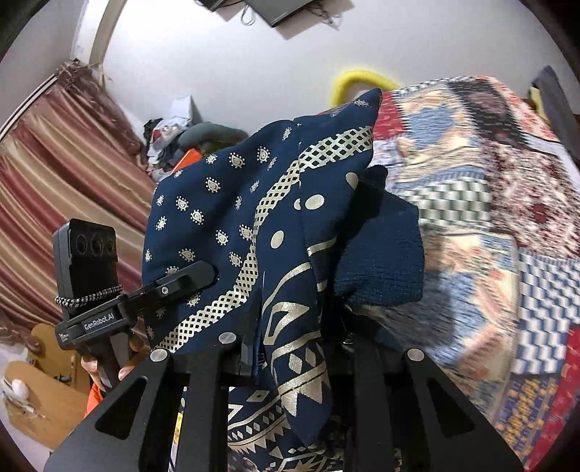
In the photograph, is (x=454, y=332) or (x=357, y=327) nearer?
(x=357, y=327)

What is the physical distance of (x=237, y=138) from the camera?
4.926 feet

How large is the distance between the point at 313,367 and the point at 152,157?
1917 millimetres

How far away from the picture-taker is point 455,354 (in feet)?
0.42

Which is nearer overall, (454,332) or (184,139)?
(454,332)

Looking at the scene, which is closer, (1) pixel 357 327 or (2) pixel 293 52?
(1) pixel 357 327

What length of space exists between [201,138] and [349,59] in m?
1.04

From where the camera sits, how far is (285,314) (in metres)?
0.07

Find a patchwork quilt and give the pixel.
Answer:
(471,218)

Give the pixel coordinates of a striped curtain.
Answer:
[54,182]

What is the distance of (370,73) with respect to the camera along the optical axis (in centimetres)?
86.5

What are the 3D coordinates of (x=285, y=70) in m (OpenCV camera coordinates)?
(0.011, -0.968, 1.005)

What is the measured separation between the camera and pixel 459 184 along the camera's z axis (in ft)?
0.63

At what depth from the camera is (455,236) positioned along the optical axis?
0.17 metres

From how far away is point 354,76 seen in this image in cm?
90.5

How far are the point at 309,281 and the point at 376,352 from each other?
1.43 inches

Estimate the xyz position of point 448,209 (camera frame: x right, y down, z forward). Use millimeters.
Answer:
(179, -33, 191)

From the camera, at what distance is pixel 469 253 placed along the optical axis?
6.22 inches

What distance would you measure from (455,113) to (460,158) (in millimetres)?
112
